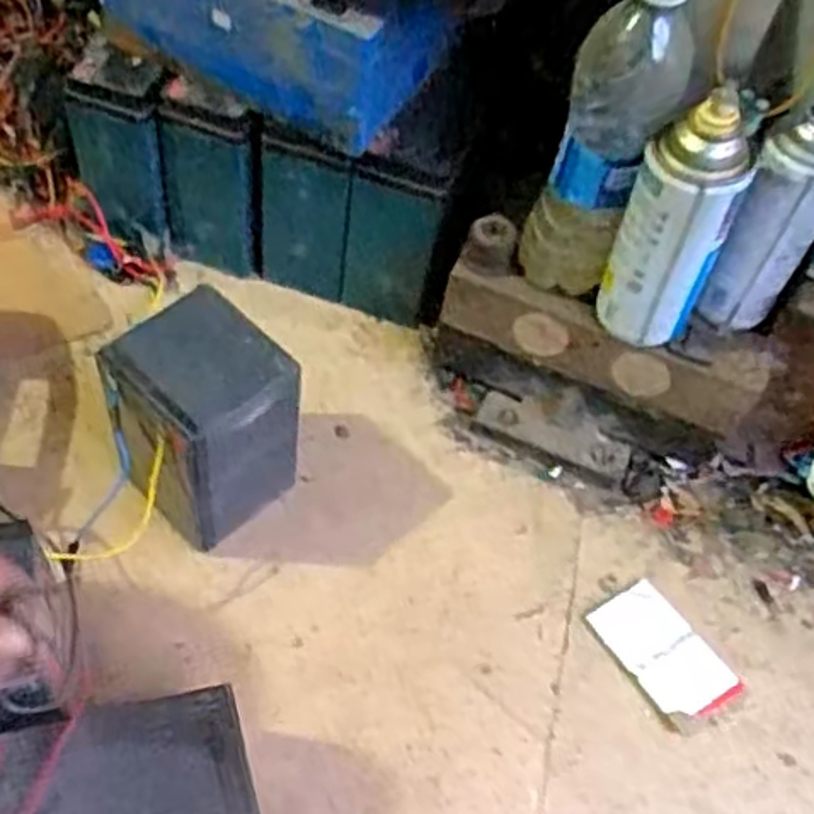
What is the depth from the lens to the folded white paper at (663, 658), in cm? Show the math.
Edge pixels: (613, 595), (713, 713)
Physical size across the view ≈ 11.6 cm
Size in pixels = √((713 − 613)² + (713 − 595)²) = 155 px
Focal length ≈ 960 px
Distance from the camera = focal length × physical size ÷ size in pixels = 960 × 11.6 ÷ 155 = 71.8 cm
